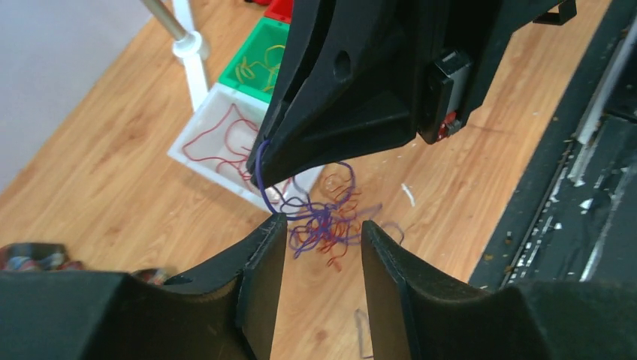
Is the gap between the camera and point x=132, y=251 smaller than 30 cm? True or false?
False.

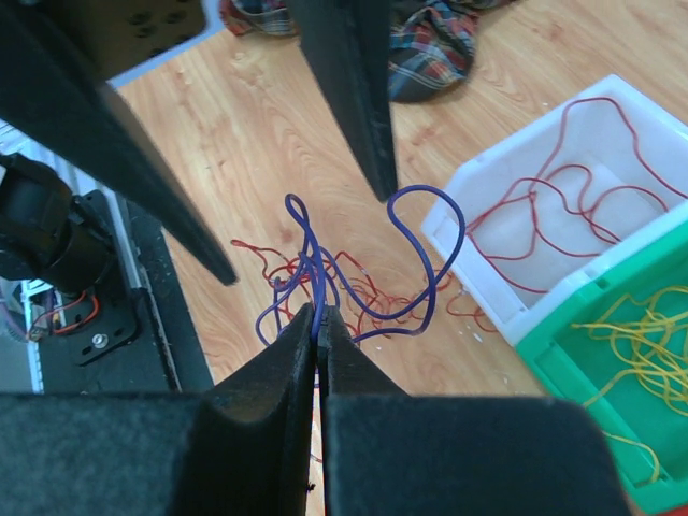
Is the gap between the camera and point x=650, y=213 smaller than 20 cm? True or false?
False.

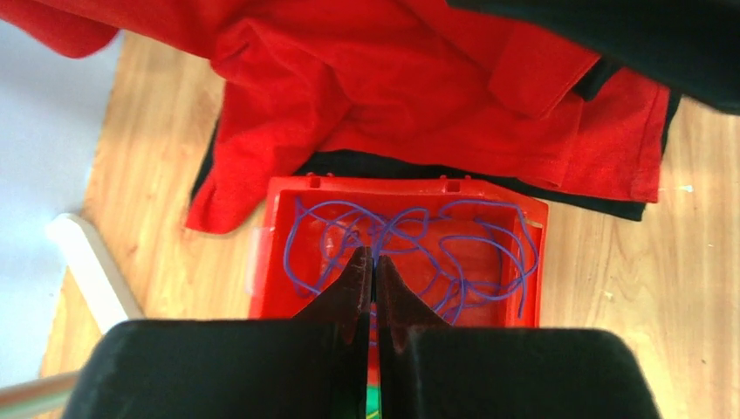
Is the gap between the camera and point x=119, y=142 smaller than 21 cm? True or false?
False.

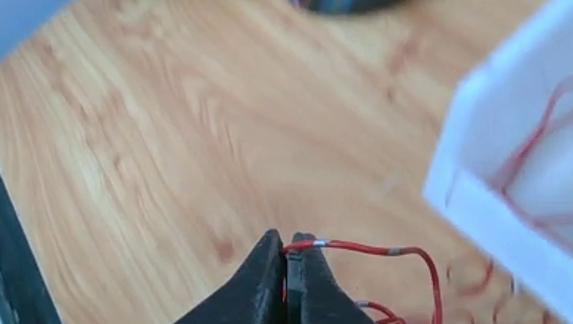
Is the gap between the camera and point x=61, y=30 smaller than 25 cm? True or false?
False.

